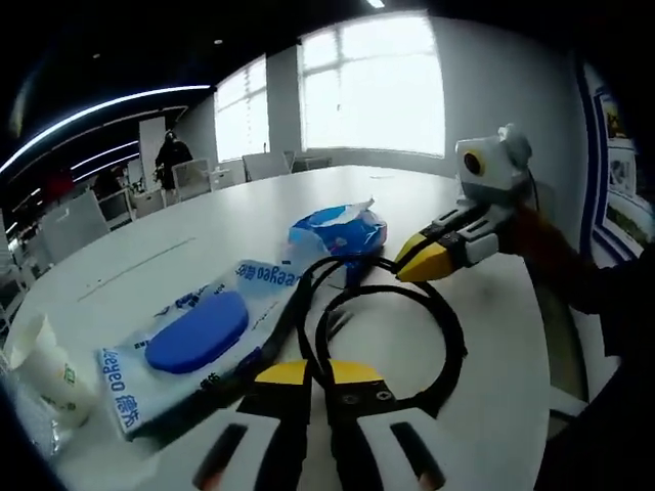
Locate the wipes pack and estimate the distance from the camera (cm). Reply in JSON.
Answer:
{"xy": [194, 339], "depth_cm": 14.2}

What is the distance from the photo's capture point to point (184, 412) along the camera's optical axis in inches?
3.77

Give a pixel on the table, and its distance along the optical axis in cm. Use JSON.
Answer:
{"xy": [256, 215], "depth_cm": 48.4}

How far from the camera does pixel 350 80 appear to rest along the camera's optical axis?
184.0 centimetres

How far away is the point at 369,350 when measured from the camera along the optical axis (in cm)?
15.5

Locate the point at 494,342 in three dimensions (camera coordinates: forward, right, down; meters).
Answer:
(0.139, 0.155, 0.075)

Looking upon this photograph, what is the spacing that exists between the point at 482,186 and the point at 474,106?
2.04 metres

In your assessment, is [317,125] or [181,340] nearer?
[181,340]

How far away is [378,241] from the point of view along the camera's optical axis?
0.28 meters

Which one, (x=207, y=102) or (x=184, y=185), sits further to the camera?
(x=207, y=102)

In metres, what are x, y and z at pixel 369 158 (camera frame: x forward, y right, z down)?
(2.141, 0.506, -1.104)

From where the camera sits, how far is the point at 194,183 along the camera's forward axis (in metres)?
2.12

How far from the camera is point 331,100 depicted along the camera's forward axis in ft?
6.92

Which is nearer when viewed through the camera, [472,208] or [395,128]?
[472,208]

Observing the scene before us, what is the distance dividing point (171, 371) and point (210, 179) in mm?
2674

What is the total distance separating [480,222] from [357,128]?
2441 mm

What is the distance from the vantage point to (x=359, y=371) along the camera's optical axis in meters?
0.08

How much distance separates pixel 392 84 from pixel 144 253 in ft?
8.08

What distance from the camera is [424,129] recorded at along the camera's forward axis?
1682 mm
